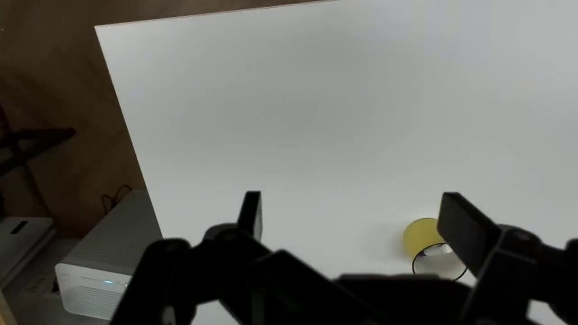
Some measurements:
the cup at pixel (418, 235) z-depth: 60.7 cm
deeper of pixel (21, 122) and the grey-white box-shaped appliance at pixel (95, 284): pixel (21, 122)
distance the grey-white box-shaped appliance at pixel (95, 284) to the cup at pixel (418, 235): 105.6 cm
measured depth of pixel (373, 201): 63.3 cm
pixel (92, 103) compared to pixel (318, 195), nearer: pixel (318, 195)
